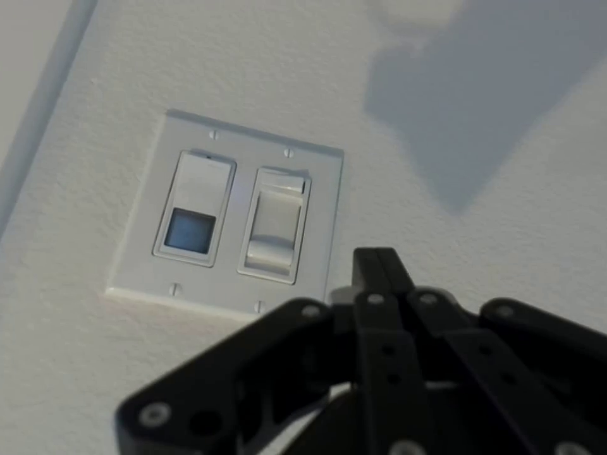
the spot at (205, 409) observed depth ... 0.09 m
larger camera distance the spot at (62, 397) or the plate at (238, 208) ... the plate at (238, 208)
measured depth of the spot at (456, 253) ... 0.30 m
the spot at (457, 237) z distance from camera ... 0.30 m
the spot at (134, 52) range from camera ... 0.29 m
viewer distance to the spot at (229, 58) ... 0.31 m
the spot at (542, 61) camera depth ... 0.38 m
